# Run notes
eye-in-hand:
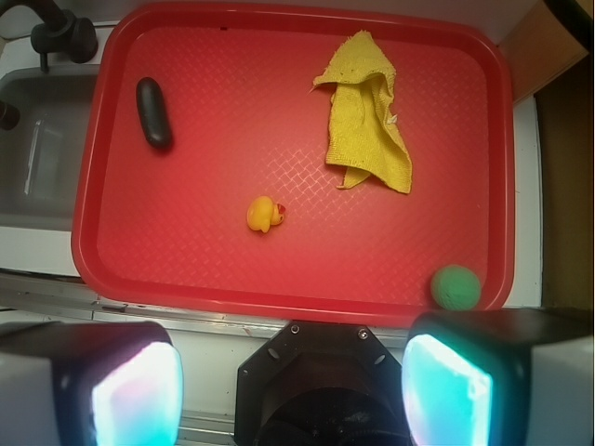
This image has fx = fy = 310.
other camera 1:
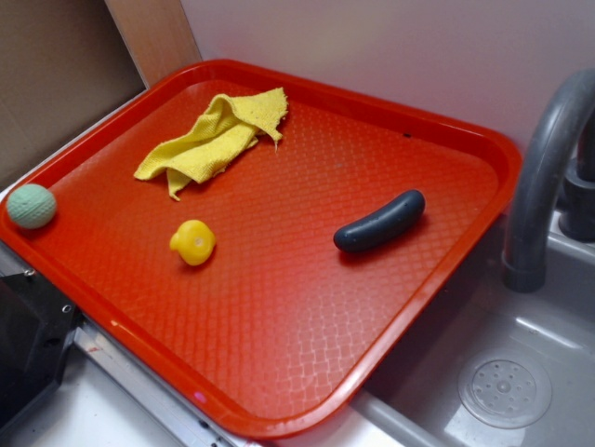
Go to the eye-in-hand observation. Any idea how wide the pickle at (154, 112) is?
About 3cm
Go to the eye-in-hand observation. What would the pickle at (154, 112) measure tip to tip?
About 7cm
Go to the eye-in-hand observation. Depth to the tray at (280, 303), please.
About 29cm
